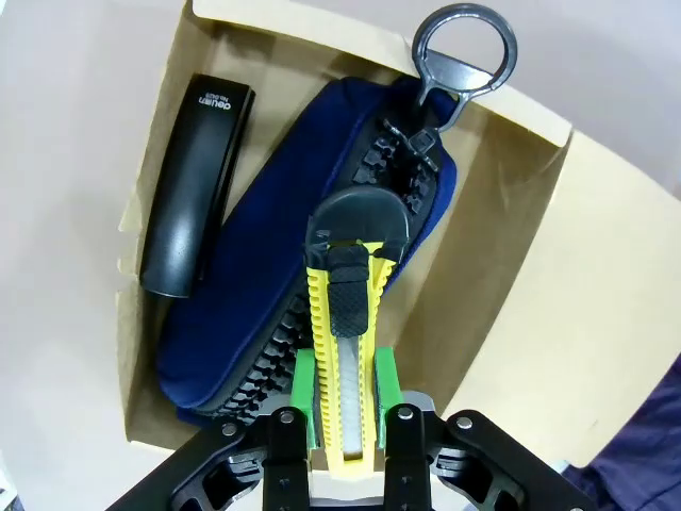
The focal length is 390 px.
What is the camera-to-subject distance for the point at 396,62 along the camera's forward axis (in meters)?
0.141

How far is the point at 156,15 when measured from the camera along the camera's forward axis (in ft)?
0.586

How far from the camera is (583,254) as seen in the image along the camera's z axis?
187mm

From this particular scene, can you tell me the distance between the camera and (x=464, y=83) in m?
0.138

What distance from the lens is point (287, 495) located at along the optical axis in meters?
0.077

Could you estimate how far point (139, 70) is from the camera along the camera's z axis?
0.627 ft

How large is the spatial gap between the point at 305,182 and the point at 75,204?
16.9cm

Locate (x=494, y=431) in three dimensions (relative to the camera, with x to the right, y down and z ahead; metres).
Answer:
(0.042, 0.046, 0.094)

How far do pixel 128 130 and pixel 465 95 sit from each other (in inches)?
7.61

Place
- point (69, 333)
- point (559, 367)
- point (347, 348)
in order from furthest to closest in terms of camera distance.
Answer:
point (69, 333), point (559, 367), point (347, 348)

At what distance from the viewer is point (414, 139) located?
0.479 feet

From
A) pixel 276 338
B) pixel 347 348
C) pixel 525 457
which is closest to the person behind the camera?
pixel 525 457

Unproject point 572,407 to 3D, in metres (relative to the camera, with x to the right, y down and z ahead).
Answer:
(0.176, 0.109, 0.244)

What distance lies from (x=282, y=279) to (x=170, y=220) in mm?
65

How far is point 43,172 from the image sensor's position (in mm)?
201

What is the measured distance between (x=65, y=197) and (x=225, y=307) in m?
0.146

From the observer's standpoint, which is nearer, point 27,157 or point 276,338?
point 276,338

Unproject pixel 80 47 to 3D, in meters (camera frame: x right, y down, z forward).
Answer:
(-0.164, -0.135, 0.175)

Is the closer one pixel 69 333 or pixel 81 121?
pixel 81 121

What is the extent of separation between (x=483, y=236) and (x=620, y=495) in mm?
435

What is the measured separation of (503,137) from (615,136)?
0.460ft

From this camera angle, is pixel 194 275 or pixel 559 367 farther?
pixel 559 367

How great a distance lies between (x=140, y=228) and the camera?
0.162 m
